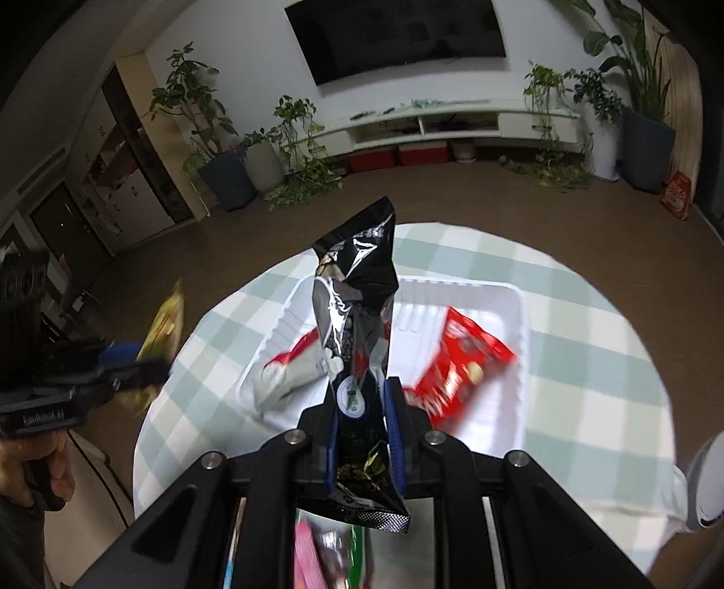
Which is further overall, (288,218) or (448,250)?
(288,218)

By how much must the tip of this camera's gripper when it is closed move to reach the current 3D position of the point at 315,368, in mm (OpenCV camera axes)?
(-44, 14, 120)

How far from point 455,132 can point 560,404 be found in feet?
5.269

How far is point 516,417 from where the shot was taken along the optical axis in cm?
17.0

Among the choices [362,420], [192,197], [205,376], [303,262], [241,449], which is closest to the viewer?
[362,420]

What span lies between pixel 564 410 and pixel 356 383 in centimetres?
19.3

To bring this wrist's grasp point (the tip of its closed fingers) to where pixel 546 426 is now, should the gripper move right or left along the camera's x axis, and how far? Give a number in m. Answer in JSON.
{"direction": "right", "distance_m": 0.145}

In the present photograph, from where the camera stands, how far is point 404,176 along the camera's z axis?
1495 mm

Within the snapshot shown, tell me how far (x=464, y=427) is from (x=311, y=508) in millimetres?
152

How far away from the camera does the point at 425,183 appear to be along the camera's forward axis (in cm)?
138.6

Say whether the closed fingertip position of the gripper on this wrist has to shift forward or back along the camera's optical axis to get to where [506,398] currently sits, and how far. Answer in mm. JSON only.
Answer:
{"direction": "forward", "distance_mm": 65}

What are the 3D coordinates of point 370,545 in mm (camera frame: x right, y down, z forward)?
(6, 172, 152)

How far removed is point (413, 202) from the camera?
1.286 meters

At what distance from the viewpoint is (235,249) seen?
1558 millimetres

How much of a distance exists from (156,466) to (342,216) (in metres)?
1.356

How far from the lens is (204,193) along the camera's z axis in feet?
7.017

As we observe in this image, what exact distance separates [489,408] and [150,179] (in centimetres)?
327.3

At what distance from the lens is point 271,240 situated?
147.0cm

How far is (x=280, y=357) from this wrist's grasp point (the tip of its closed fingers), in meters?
0.128

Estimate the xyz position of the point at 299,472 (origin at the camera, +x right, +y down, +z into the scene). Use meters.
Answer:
(-0.016, 0.042, 0.063)

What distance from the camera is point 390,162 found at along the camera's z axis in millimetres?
1603

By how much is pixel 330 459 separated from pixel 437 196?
1.404 meters

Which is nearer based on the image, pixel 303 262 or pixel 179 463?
pixel 179 463

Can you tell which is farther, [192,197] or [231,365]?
[192,197]

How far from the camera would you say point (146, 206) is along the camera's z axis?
2282 millimetres

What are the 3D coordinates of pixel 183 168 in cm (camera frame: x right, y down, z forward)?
(-163.9, -132.8, 189.5)

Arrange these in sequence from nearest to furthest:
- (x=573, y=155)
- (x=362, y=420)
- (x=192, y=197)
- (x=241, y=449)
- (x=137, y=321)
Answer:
(x=362, y=420) < (x=241, y=449) < (x=573, y=155) < (x=137, y=321) < (x=192, y=197)
